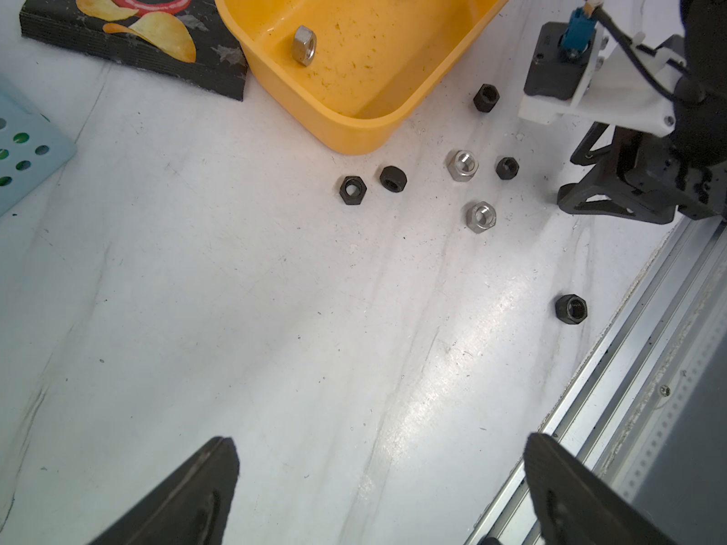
[request] I want to know how far the scattered nuts near column 480, row 216 is from the camera. No need to be exact. Answer in a sentence.
[reply] It's 287 millimeters away.
[request] What distance is the spot at column 429, row 308 from the camera at? No need to be exact. Tell me briefly.
[reply] Depth: 271 millimeters.
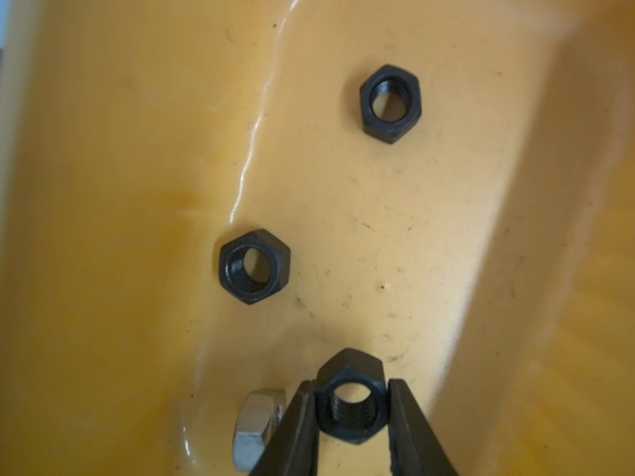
[request] I want to know how far the spot at column 375, row 392 is from the camera. No need to be exact. Answer in a sentence.
[reply] It's 81 millimeters away.
[request] What distance is the black nut near column 351, row 413 from the camera at? No need to be exact. Tell me briefly.
[reply] Depth: 88 millimeters.
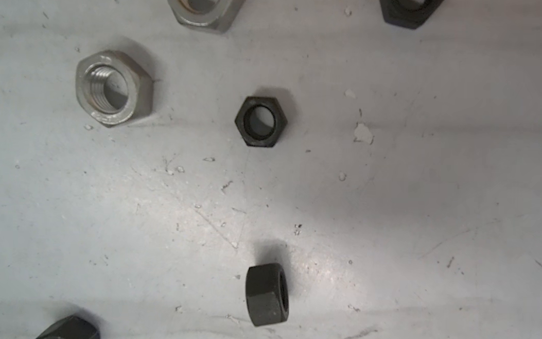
[request] I want to know how far the spot at column 112, row 175 is from the camera. No need to be exact. Answer in a sentence.
[reply] It's 160 millimeters away.
[request] What distance is the spot at column 480, row 214 from the camera at? No need to be exact. Tell me briefly.
[reply] Depth: 139 millimeters.
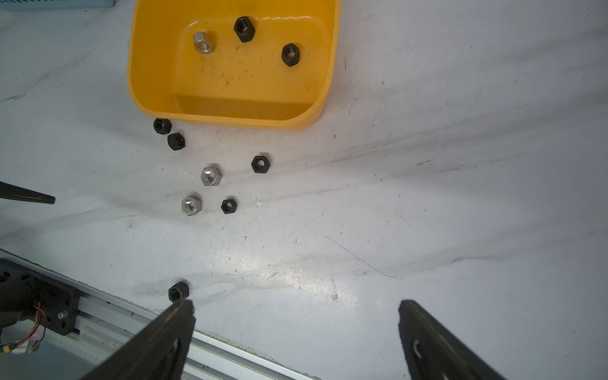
[request] I want to know how far the silver-grey nut near column 203, row 41 is from the camera. No need to be exact. Answer in a sentence.
[reply] It's 285 millimeters away.
[request] What distance is the spot at column 142, row 249 from the camera at? No need to be exact. Tell me briefly.
[reply] Depth: 323 millimeters.
